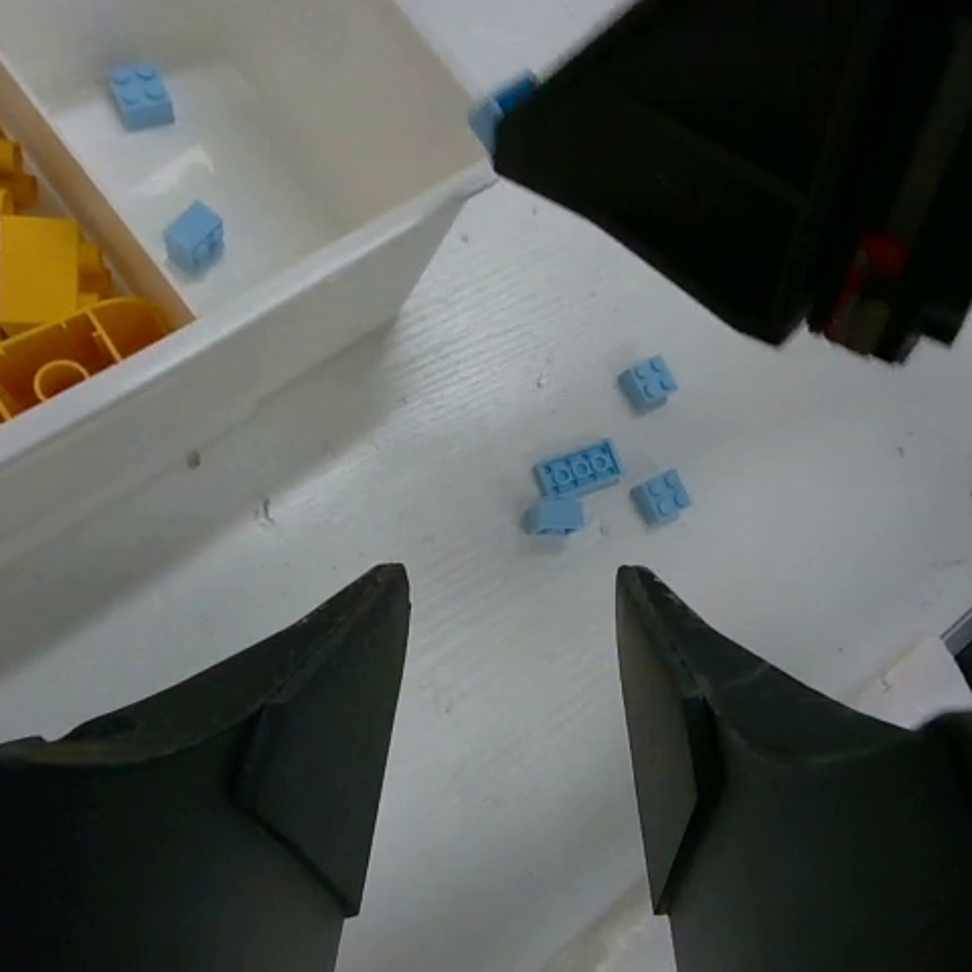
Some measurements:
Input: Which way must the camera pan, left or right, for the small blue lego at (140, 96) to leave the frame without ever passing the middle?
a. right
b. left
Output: a.
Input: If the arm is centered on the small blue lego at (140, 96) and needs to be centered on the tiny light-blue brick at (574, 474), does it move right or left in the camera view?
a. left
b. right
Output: b.
